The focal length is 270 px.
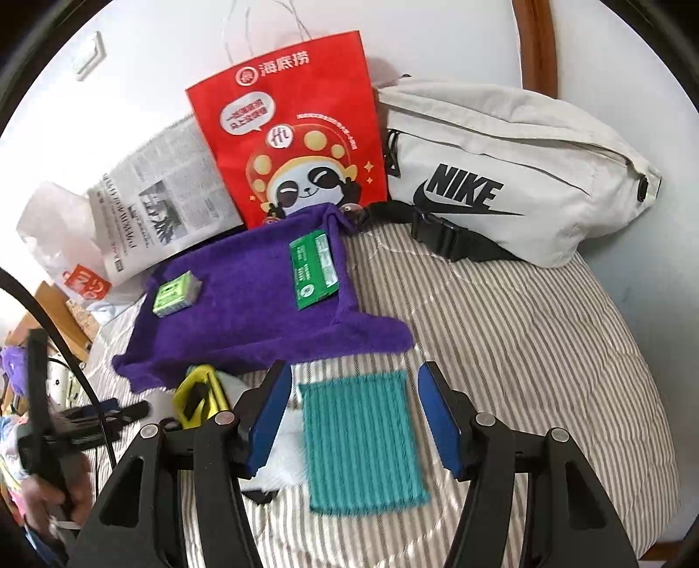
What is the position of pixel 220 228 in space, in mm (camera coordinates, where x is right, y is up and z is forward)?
(-212, 109, 375)

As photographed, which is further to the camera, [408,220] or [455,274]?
[408,220]

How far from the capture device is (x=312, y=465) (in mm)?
177

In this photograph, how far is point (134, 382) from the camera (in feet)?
0.862

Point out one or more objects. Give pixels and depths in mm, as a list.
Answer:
- red paper bag (288, 131): 290 mm
- cream waist bag (516, 175): 225 mm

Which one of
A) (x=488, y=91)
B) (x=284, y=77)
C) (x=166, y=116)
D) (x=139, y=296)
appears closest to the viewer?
(x=488, y=91)

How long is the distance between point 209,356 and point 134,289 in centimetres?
31.9

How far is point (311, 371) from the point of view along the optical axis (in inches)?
9.96

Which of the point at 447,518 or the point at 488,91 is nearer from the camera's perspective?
the point at 447,518

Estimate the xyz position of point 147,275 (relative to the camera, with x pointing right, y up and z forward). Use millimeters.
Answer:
(-403, 42, 404)

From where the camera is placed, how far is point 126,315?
0.388m

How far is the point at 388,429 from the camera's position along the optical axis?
0.188 metres

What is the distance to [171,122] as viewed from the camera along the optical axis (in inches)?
9.88

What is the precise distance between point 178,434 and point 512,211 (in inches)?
12.77

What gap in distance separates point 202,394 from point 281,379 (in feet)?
0.509

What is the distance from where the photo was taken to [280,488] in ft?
0.598

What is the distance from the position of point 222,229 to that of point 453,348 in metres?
0.367

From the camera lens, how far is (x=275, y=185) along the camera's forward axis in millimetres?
340
